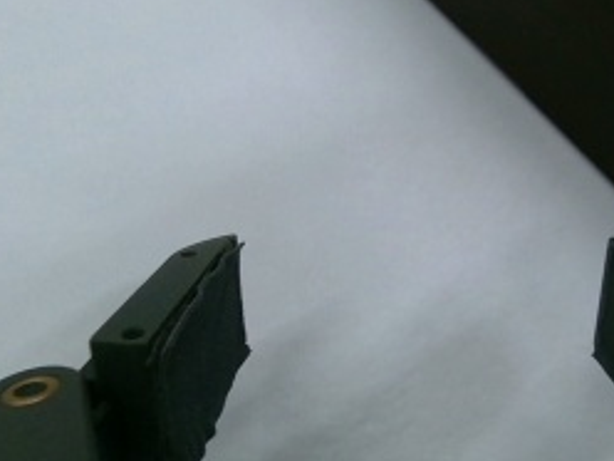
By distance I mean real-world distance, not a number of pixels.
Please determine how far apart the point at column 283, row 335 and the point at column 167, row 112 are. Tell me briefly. ~3.4 inches
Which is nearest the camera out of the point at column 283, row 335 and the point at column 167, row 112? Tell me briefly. That's the point at column 283, row 335.
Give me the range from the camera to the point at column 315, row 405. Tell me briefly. Around 5.4 inches.
